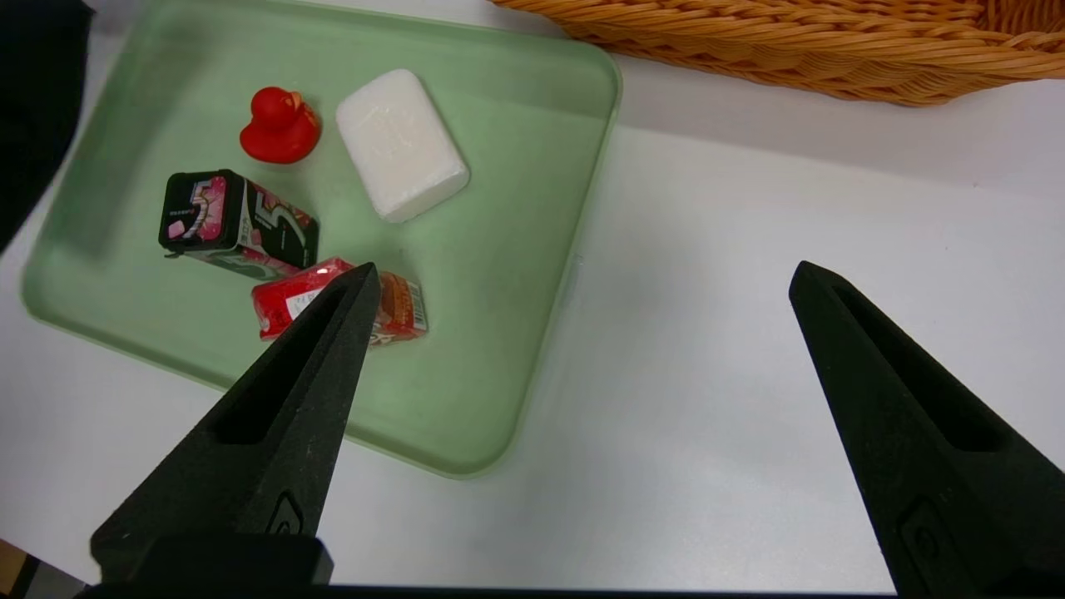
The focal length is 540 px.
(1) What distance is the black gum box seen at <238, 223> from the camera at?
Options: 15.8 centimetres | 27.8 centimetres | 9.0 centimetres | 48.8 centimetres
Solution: 27.8 centimetres
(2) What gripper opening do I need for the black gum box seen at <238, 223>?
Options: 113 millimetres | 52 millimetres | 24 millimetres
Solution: 52 millimetres
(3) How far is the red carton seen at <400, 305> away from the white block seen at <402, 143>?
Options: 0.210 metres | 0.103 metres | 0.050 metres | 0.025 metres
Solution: 0.103 metres
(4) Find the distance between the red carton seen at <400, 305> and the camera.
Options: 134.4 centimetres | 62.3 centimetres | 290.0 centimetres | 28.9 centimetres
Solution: 28.9 centimetres
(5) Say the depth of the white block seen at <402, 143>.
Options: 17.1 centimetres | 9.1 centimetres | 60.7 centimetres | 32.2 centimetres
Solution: 32.2 centimetres
